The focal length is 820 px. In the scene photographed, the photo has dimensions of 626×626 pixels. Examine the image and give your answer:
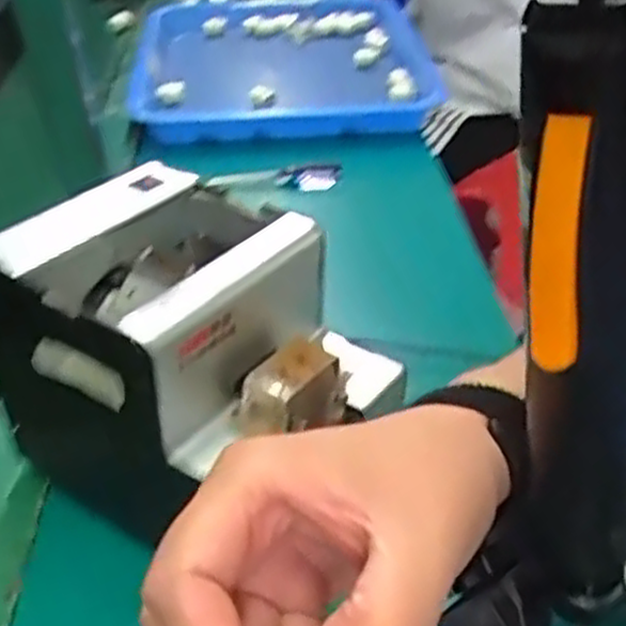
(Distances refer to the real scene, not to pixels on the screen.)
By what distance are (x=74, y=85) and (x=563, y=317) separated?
3.563 ft

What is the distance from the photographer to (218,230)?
460 millimetres

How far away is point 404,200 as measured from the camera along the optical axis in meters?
0.80

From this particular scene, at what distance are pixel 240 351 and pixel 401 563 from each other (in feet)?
0.66

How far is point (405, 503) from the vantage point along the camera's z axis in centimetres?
22.3

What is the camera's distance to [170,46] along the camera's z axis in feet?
3.52

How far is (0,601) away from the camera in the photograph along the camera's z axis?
0.40 meters

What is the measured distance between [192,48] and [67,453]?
0.76 m

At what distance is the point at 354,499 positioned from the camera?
22.4cm

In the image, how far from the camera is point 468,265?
0.82 m

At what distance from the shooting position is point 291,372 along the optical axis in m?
0.38

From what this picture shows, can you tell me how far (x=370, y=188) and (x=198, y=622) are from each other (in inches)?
24.62

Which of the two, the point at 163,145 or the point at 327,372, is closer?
the point at 327,372

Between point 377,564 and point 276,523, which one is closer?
point 377,564

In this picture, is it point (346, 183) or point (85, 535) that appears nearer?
point (85, 535)

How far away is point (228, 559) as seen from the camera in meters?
0.21

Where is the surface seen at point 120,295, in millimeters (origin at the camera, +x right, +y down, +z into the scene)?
(-97, -9, 413)

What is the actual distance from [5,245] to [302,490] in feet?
0.73

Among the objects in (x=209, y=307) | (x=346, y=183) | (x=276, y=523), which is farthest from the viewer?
(x=346, y=183)

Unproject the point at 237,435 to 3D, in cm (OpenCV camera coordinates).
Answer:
(-3.5, 5.7, 38.0)

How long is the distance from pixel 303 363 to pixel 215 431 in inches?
2.08

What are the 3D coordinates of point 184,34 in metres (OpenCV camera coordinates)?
(-0.173, -0.375, 1.121)

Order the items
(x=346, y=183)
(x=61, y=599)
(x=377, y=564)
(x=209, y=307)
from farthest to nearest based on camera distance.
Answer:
(x=346, y=183)
(x=61, y=599)
(x=209, y=307)
(x=377, y=564)
